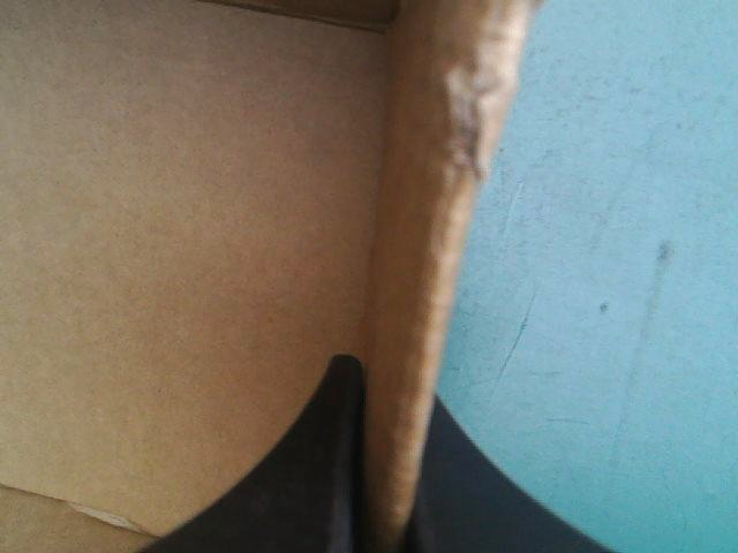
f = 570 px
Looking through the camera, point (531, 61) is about 28 cm away.
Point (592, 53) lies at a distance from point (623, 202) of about 7 cm.
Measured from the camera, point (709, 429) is 27 cm away.
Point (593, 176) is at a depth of 28 cm.
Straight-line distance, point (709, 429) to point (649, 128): 14 cm.
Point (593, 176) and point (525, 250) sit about 5 cm from each other.
